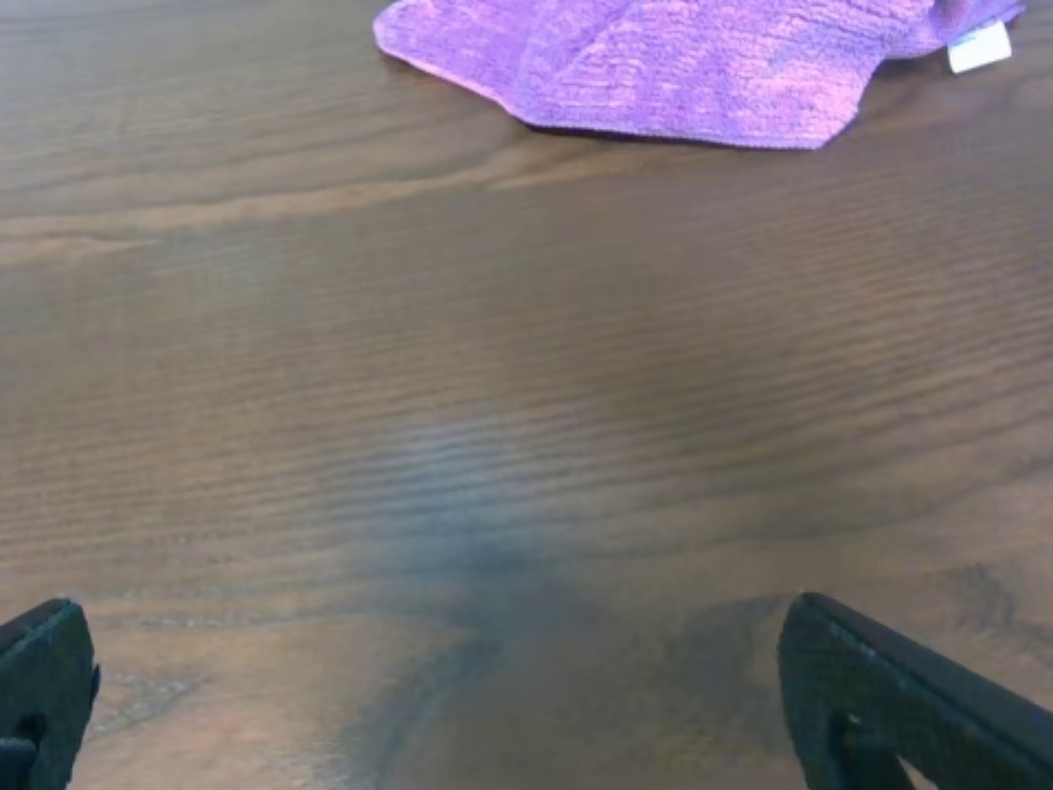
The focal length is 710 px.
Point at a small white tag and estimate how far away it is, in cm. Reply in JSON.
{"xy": [981, 47], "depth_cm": 30.0}
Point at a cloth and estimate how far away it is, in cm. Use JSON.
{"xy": [736, 73], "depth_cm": 26.8}
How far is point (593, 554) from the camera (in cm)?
20.5
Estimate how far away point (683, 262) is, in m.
0.262
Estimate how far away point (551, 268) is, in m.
0.268
